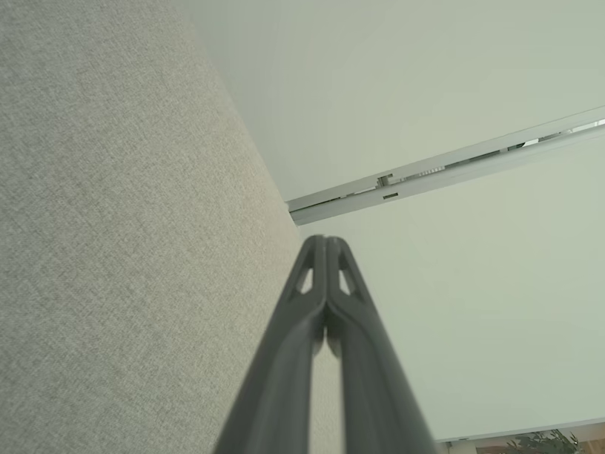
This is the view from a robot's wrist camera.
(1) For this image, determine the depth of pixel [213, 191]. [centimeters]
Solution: 31.7 cm
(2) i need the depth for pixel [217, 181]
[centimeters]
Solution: 32.9 cm
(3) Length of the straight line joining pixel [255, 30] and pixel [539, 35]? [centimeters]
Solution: 52.1 cm
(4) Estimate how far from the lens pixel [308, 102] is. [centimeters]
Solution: 75.1 cm
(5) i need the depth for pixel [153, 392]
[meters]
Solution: 0.208 m
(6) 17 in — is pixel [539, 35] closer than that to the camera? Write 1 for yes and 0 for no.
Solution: 0
